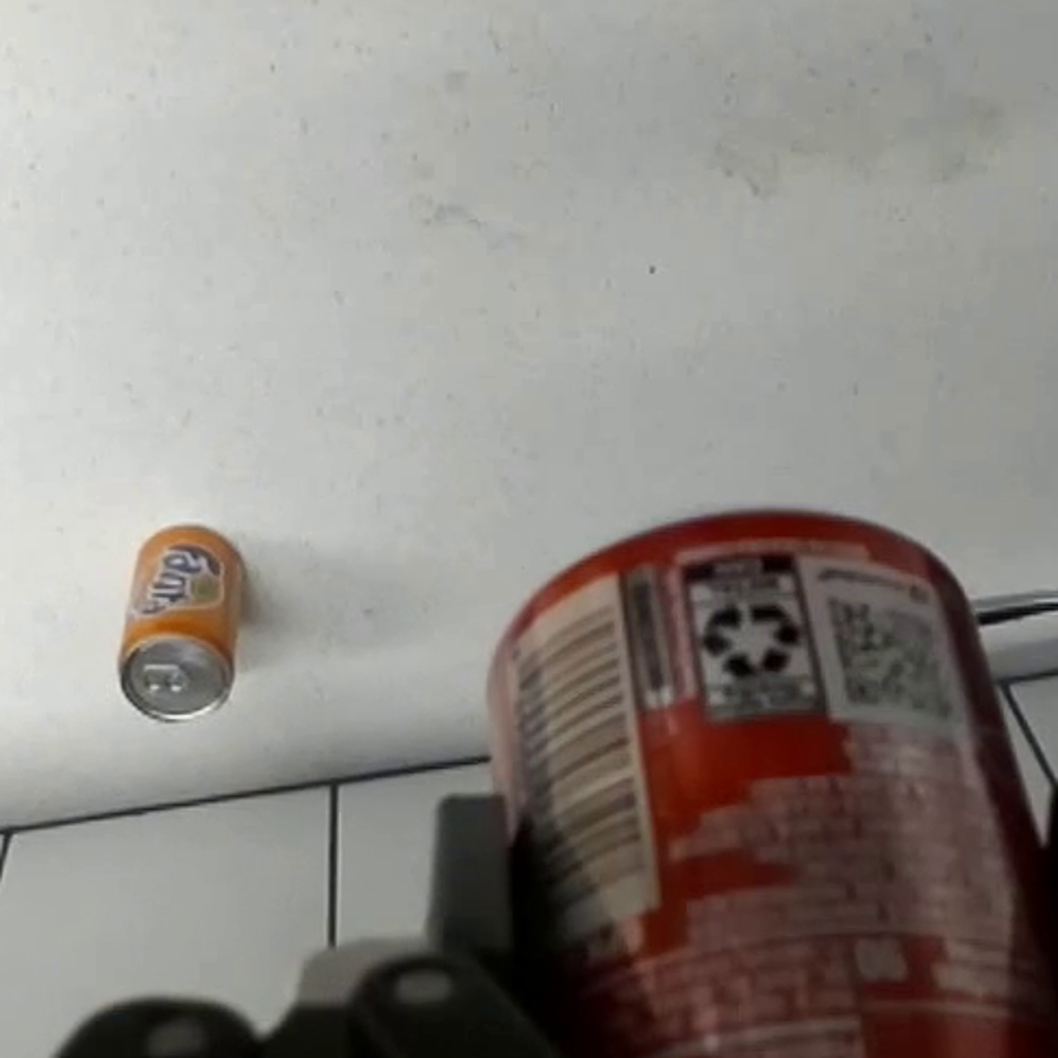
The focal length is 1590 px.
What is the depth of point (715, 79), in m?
0.72
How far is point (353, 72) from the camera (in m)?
0.71
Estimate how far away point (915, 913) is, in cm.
13.7
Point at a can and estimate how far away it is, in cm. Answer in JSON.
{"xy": [192, 570], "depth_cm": 81.3}
